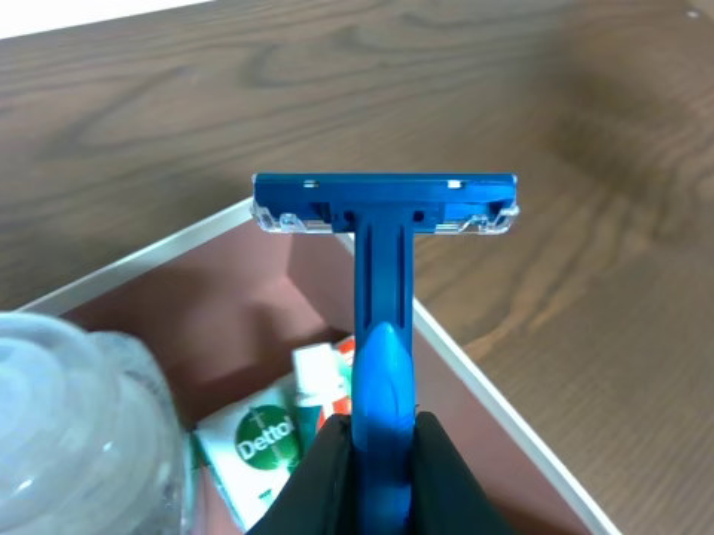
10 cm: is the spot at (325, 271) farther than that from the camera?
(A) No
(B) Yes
(B) Yes
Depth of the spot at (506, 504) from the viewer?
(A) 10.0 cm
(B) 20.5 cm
(B) 20.5 cm
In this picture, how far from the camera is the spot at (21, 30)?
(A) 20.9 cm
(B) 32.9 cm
(B) 32.9 cm
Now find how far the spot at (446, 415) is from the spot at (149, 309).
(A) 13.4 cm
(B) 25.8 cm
(A) 13.4 cm
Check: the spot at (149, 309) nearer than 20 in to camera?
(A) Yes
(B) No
(A) Yes
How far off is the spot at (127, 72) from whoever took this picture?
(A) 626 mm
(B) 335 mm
(B) 335 mm
